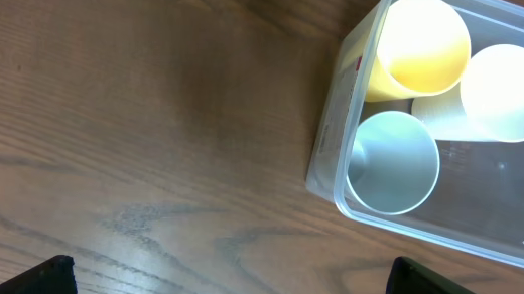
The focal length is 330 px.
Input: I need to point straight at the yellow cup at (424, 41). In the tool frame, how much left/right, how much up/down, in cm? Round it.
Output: The sideways and vertical offset from the gripper's axis to the yellow cup at (424, 41) is 16 cm right and 4 cm up.
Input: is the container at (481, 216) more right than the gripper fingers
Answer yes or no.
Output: yes
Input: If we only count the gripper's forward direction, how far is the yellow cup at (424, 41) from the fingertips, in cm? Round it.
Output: 21 cm along the approach axis.
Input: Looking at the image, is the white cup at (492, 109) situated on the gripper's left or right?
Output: For the white cup at (492, 109), it's right.
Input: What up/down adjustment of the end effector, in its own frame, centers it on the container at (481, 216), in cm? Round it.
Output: For the arm to point straight at the container at (481, 216), its up/down shift in gripper coordinates is 13 cm down.
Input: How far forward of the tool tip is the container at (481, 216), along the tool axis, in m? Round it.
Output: Around 0.21 m to go.
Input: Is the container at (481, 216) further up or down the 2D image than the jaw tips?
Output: The container at (481, 216) is further up in the 2D image.
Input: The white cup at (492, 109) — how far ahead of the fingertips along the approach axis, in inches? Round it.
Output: 7 in or so.
